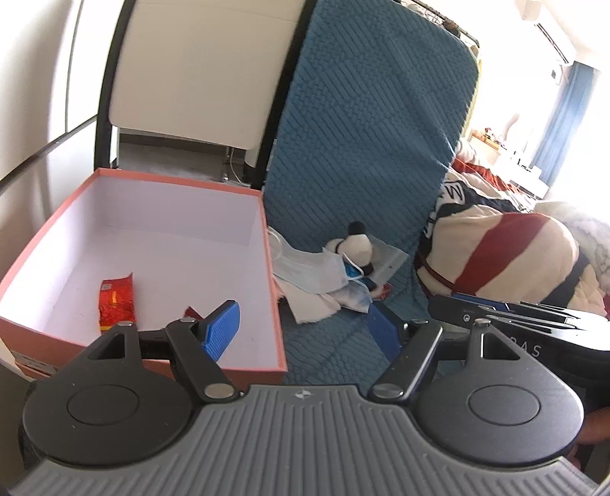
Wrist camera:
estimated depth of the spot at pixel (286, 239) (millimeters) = 539
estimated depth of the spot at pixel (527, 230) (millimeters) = 397
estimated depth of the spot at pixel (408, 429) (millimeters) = 46
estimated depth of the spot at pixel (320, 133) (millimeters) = 451
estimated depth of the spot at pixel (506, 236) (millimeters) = 422
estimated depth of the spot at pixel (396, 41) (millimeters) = 387
